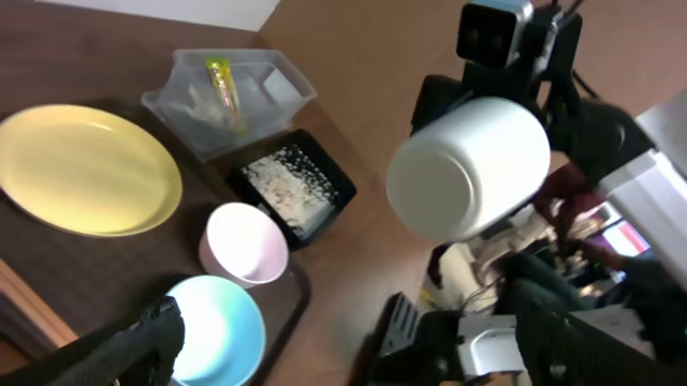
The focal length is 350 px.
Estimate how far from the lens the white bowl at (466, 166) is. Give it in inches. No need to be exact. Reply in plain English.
The distance from the camera to the white bowl at (466, 166) is 6in.
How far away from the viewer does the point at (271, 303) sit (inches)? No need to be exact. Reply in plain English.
The point at (271, 303) appears at a camera distance of 19in.
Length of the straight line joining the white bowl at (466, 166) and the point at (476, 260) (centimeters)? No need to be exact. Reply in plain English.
The actual distance between the white bowl at (466, 166) and the point at (476, 260) is close to 313cm.
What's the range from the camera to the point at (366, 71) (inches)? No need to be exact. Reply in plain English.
Seen from the camera, the point at (366, 71) lies at a depth of 37in.
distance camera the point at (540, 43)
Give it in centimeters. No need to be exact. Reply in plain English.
The point at (540, 43) lies at roughly 24cm from the camera.
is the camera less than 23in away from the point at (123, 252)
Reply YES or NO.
YES
